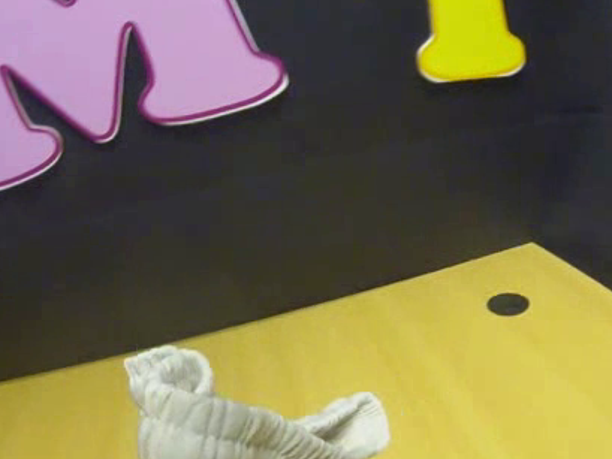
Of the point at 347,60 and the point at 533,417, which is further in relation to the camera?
the point at 347,60

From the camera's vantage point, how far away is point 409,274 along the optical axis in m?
0.68

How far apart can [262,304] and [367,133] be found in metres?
0.29

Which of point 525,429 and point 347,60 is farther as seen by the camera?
point 347,60

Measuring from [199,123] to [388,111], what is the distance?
8.54 inches

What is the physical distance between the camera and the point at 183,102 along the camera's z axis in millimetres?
471

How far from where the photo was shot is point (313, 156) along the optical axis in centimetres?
54.8

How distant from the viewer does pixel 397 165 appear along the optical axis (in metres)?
0.59

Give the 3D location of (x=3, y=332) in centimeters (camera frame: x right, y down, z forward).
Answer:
(-40.5, 15.2, 54.0)

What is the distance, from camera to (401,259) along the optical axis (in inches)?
26.18

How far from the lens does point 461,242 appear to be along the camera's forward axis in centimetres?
68.3

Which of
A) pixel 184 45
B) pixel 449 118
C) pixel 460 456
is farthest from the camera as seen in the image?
pixel 449 118

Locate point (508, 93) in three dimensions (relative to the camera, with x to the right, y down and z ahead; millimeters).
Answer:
(276, -209, 581)

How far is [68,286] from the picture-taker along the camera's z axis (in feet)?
1.77

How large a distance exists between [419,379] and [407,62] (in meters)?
0.39

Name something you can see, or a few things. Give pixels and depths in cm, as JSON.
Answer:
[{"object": "desk", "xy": [575, 449], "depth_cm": 32.8}, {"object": "trousers", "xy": [223, 449], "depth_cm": 11.9}]

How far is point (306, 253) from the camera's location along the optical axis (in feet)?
2.02

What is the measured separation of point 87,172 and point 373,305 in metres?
0.41
